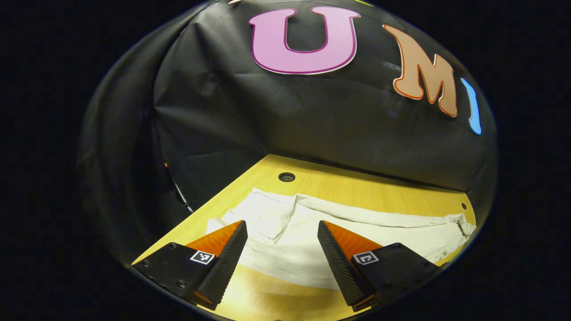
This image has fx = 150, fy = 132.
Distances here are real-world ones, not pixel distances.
how far away is point [221, 258] from point [194, 253]
Round it.
2 cm.
depth from camera for point [194, 253]
A: 6 cm B: 13 cm C: 28 cm
A
Guess how far point [221, 258] is from the lens.
A: 7 cm B: 4 cm
A
camera to point [212, 250] distance pls
A: 5 cm B: 7 cm
B
